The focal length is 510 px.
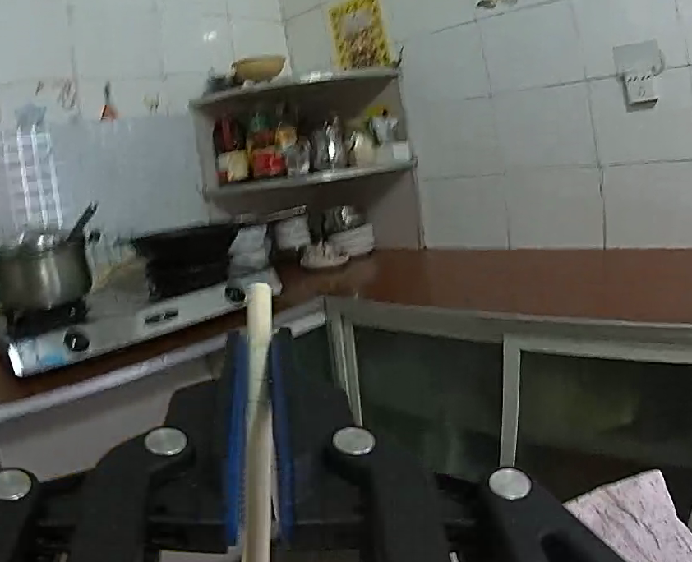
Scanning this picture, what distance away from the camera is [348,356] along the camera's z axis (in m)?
1.40

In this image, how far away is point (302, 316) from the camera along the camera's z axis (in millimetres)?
1333

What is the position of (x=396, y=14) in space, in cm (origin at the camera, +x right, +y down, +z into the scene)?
(21.2, -93.8, 163.1)

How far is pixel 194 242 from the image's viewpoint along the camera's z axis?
4.210ft

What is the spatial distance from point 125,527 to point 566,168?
5.146 feet

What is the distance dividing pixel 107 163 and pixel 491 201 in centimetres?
126.5

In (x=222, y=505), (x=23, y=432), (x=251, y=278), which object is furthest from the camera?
(x=251, y=278)

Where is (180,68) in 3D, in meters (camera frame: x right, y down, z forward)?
(-0.582, -0.760, 1.632)

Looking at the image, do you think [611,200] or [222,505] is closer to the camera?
[222,505]

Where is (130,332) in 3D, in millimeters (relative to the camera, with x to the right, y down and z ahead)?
(-466, 122, 1036)

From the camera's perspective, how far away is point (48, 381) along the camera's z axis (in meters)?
0.89

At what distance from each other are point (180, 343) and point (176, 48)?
1136 mm

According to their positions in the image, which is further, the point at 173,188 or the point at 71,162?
the point at 173,188

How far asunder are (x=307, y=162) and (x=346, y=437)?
1.65 meters

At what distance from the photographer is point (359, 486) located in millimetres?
80

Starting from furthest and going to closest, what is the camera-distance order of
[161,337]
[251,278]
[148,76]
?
[148,76] → [251,278] → [161,337]

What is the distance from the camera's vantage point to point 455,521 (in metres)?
0.08

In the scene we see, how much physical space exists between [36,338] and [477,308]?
0.93m

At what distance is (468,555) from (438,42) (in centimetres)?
173.7

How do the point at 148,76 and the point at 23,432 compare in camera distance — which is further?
the point at 148,76

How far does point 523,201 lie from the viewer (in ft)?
5.06

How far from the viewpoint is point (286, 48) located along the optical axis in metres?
2.00

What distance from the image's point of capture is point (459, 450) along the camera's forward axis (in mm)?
1261
